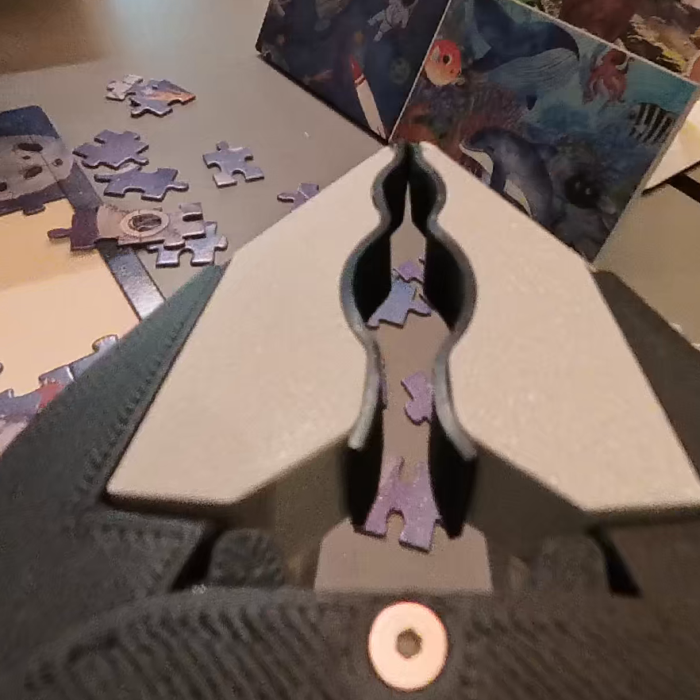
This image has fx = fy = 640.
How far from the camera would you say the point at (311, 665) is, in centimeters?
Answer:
5.6 centimeters
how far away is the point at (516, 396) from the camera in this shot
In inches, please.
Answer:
3.0 inches
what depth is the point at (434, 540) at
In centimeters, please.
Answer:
24.4 centimeters
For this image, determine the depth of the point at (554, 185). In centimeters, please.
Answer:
31.9 centimeters
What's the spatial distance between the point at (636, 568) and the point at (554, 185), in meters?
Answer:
0.291 meters
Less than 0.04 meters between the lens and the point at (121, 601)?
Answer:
no
